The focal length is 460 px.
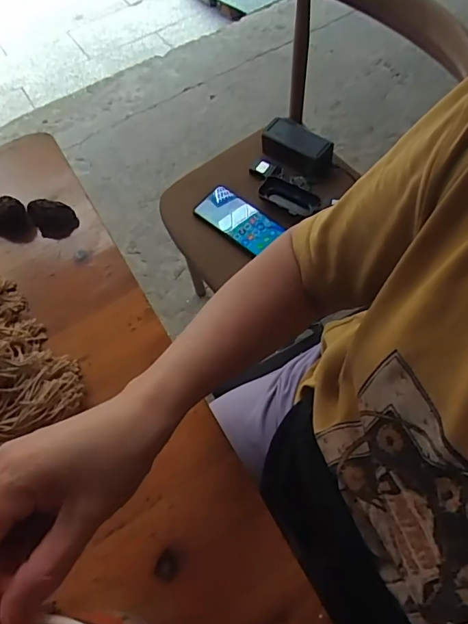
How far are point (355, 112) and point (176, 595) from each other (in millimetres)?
1455

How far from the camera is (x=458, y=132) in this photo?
0.25m

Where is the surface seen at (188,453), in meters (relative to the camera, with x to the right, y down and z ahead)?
(-0.037, 0.116, 0.375)

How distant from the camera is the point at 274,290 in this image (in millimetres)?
348

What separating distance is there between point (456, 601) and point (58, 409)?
30.6 cm

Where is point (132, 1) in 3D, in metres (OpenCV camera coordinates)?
(-0.415, -1.267, 1.871)

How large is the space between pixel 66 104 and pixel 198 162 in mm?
524

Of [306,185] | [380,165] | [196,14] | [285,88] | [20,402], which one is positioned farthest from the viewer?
[196,14]

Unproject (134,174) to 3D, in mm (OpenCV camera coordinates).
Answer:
(-291, -403, 1338)

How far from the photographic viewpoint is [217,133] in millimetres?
1416

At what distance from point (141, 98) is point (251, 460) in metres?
1.29

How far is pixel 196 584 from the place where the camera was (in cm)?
34.0

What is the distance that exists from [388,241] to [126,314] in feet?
0.80

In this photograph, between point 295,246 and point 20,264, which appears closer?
point 295,246

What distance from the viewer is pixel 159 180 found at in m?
1.34

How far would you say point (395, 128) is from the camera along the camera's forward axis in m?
1.38

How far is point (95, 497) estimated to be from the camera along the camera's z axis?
23.3 cm

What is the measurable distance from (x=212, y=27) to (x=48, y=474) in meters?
1.72

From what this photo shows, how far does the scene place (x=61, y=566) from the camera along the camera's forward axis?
21.9 cm

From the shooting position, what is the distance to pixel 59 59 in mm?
1770

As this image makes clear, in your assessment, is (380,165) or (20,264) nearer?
(380,165)

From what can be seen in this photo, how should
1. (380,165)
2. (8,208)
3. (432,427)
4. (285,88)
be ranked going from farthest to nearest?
(285,88), (8,208), (380,165), (432,427)
